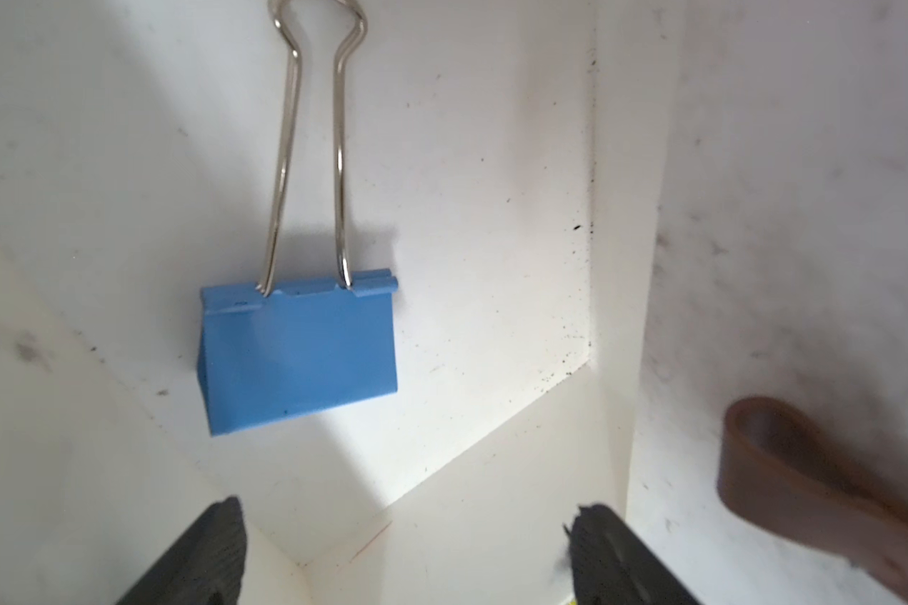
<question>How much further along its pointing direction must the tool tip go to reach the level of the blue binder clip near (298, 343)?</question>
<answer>Approx. 42 mm</answer>
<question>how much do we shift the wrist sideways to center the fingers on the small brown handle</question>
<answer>56 mm to the right</answer>
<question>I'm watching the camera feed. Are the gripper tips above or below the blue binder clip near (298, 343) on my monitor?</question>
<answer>Below</answer>
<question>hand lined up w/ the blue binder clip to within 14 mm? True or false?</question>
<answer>False</answer>
